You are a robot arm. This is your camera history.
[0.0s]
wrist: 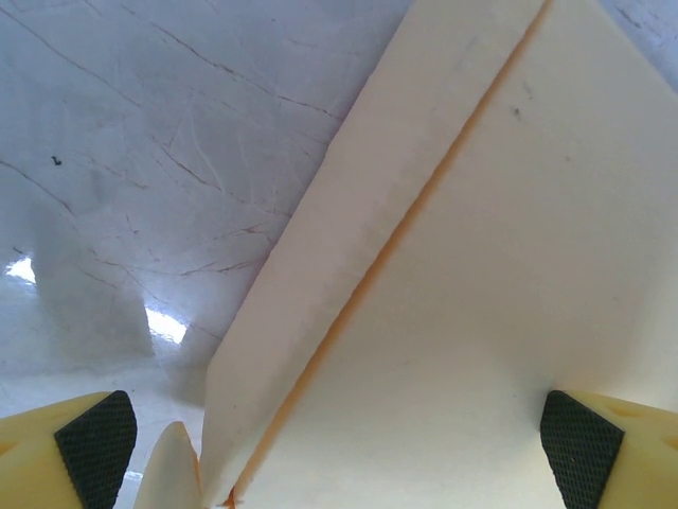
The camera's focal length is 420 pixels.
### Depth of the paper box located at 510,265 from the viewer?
8.0 centimeters, roughly.

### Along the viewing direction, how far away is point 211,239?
Looks like 9.9 centimeters.

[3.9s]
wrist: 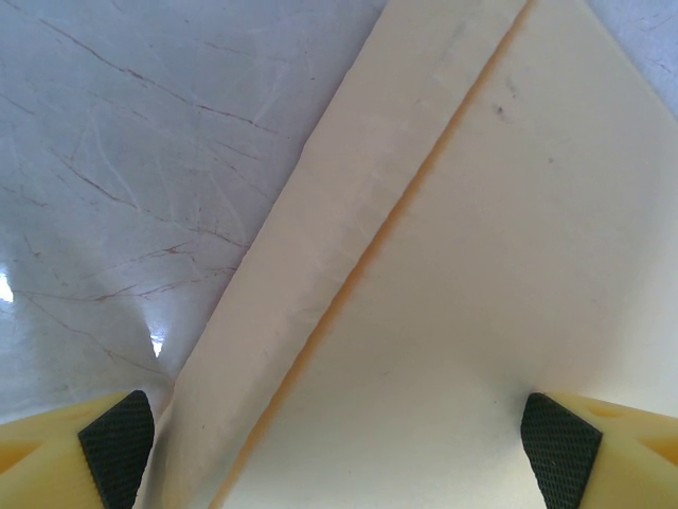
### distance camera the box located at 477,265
Roughly 9.4 centimeters.

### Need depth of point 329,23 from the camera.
Approximately 8.5 centimeters.

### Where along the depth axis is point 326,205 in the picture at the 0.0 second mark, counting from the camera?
The depth is 8.5 centimeters.

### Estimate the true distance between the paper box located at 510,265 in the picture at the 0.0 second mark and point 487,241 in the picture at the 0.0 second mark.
Estimated: 0.8 centimeters.

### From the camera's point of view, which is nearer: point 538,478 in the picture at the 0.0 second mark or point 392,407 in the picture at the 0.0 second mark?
Point 392,407 in the picture at the 0.0 second mark is nearer the lens.

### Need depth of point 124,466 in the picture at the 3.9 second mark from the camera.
Estimated at 8.2 centimeters.

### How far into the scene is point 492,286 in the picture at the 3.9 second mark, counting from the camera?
Maybe 9.8 centimeters.

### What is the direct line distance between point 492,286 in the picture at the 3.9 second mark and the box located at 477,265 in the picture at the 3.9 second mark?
Roughly 0.8 centimeters.

